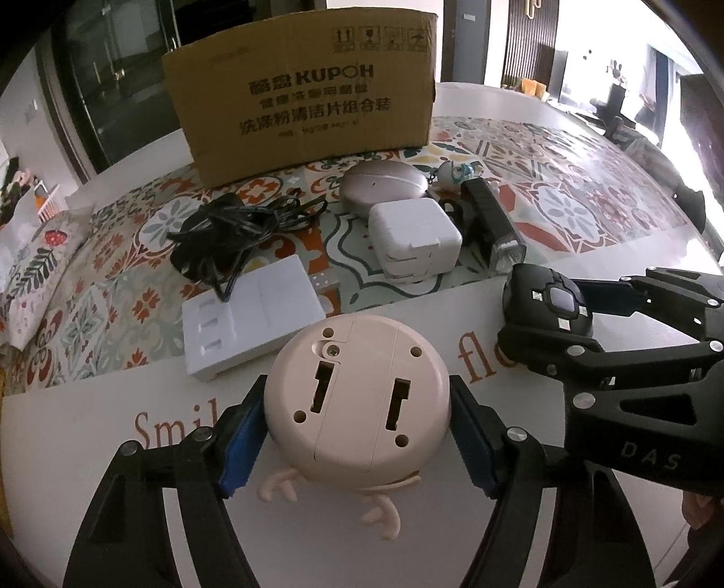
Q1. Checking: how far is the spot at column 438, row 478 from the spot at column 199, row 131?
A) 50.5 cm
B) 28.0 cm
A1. B

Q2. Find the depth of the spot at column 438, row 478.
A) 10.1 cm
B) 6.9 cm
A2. A

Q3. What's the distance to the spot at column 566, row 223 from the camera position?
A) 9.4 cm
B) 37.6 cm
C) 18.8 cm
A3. C

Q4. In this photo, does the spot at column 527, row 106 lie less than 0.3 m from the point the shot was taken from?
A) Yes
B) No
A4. B

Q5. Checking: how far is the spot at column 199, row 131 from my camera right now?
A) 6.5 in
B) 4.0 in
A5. A

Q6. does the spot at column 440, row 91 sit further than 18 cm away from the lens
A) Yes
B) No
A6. A

